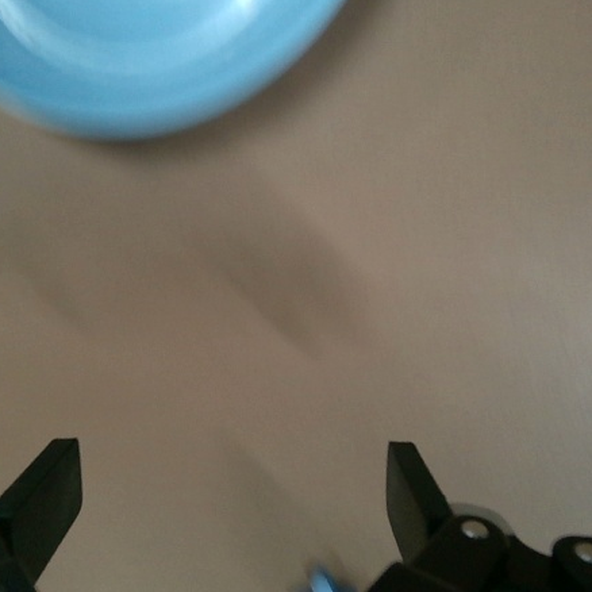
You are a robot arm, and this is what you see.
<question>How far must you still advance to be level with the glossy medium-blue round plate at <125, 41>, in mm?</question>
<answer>49mm</answer>
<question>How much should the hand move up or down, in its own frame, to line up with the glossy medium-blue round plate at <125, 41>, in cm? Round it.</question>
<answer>up: 15cm</answer>
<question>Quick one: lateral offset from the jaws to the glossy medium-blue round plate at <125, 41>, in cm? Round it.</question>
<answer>left: 4cm</answer>
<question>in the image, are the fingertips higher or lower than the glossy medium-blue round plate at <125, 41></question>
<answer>lower</answer>
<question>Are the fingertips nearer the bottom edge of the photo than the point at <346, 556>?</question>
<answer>no</answer>
